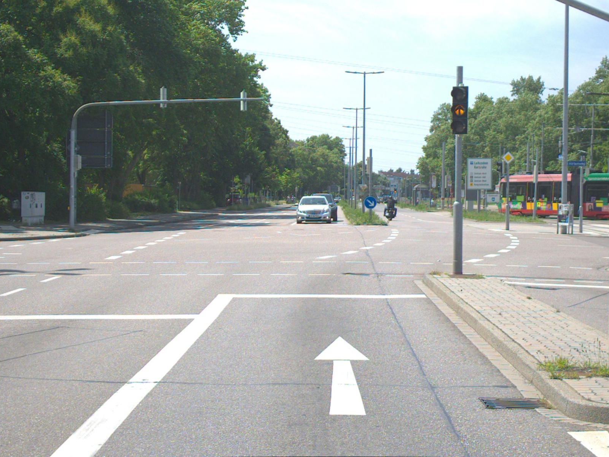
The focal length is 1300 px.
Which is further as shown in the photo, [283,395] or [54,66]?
[54,66]

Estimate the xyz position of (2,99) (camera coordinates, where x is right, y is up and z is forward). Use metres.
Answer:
(-12.61, 5.35, 54.56)

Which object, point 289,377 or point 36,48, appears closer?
point 289,377

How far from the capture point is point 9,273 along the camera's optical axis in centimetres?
2461

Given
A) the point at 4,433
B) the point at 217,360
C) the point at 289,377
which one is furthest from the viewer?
the point at 217,360

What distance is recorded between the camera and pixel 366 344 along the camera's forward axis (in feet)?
43.0

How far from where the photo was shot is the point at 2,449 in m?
7.71

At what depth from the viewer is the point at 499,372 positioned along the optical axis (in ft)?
36.2

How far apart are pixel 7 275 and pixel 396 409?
53.4 feet

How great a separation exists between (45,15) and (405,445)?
168ft

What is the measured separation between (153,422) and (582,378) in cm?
317

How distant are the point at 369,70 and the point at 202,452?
7006cm

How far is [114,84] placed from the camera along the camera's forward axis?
58288 mm

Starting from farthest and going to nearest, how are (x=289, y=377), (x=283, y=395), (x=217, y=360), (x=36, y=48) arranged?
(x=36, y=48) > (x=217, y=360) > (x=289, y=377) > (x=283, y=395)

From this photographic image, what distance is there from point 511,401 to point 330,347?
136 inches

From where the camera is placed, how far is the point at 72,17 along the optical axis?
5725 cm

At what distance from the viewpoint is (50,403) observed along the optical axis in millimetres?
9489

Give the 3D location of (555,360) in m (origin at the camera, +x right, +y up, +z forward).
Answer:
(2.14, -1.12, 11.06)

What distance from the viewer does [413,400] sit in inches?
377

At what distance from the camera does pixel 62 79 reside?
5460cm

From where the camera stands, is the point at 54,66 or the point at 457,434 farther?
the point at 54,66

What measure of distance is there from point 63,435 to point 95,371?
3.11 m

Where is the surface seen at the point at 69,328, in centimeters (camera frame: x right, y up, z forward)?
(-264, -112, 1472)
